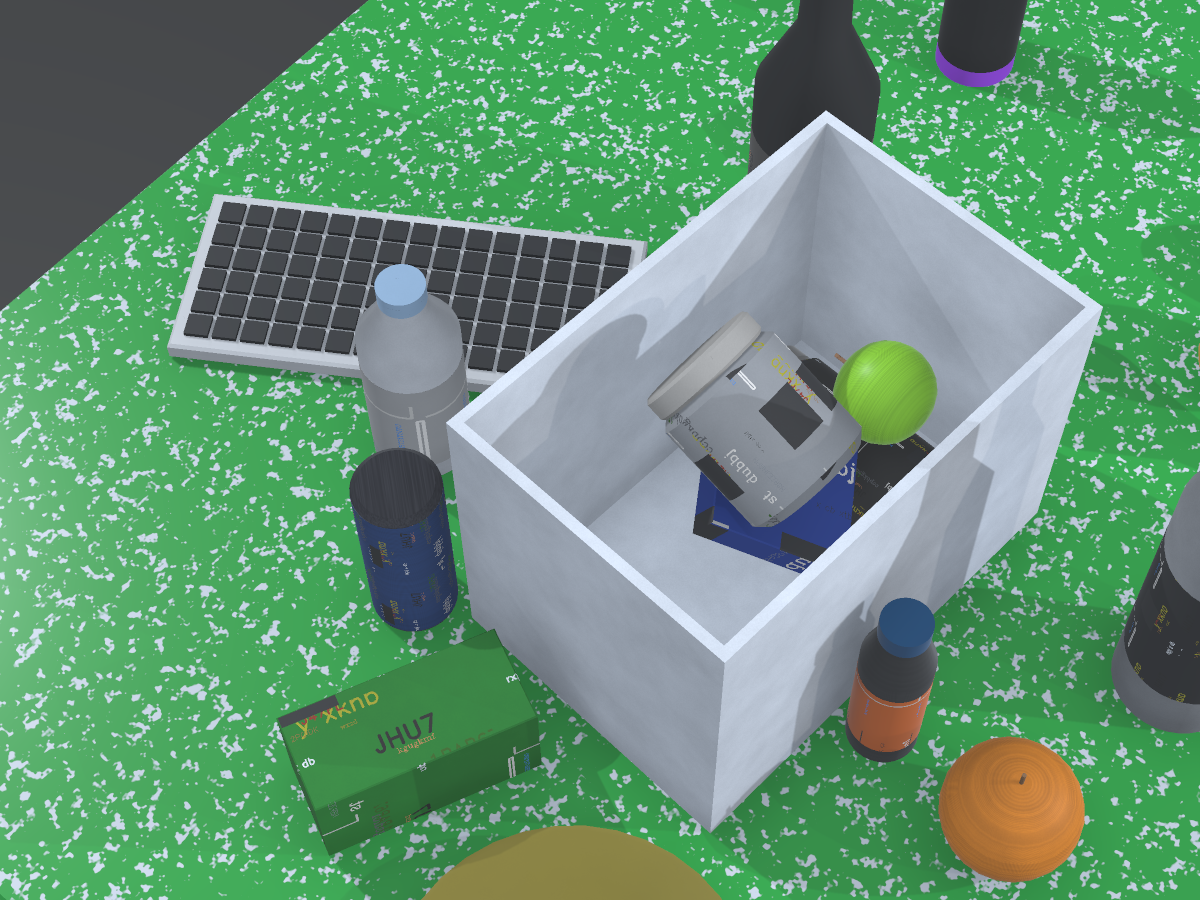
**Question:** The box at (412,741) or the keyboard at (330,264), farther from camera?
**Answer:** the keyboard

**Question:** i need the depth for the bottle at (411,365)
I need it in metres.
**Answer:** 1.26 meters

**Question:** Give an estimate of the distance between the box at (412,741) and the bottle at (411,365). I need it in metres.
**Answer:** 0.22 meters

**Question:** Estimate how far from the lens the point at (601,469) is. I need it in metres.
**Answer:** 1.30 meters

